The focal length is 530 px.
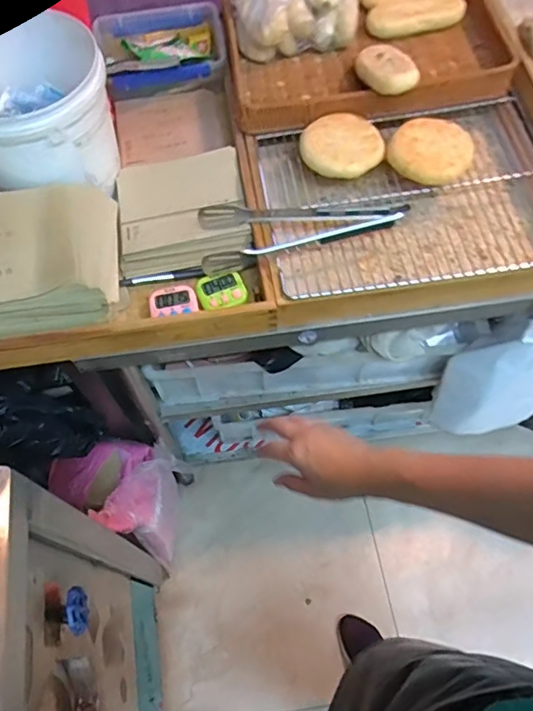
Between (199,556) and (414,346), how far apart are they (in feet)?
2.658

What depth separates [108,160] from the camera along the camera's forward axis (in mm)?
796

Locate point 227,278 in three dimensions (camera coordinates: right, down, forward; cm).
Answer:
(-5.5, -10.6, 74.6)

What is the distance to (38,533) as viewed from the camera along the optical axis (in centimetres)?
56.6

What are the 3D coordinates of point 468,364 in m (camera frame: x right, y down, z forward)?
(0.336, 0.017, 0.902)

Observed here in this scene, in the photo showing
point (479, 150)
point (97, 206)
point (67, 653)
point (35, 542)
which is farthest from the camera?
point (479, 150)

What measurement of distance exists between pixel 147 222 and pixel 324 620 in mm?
1033

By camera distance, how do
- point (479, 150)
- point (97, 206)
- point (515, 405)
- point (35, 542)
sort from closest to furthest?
point (35, 542), point (97, 206), point (479, 150), point (515, 405)

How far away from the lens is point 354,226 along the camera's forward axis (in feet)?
2.392

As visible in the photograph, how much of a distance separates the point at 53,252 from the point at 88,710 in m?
0.619

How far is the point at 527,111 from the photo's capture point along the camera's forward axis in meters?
0.844

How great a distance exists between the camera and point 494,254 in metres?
0.747

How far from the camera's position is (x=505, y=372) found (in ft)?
2.954

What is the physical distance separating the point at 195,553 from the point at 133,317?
32.58 inches

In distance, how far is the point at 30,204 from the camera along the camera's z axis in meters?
0.706

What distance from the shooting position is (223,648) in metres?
1.243

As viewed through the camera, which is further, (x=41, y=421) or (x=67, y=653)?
(x=41, y=421)

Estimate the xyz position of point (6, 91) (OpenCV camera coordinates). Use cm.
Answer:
(-37.1, -37.3, 77.0)

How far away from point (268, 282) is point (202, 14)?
1.896 ft

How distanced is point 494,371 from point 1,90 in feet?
2.835

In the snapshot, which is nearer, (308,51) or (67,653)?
(67,653)

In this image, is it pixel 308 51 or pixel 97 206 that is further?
pixel 308 51

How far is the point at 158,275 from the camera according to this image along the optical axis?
75.3cm
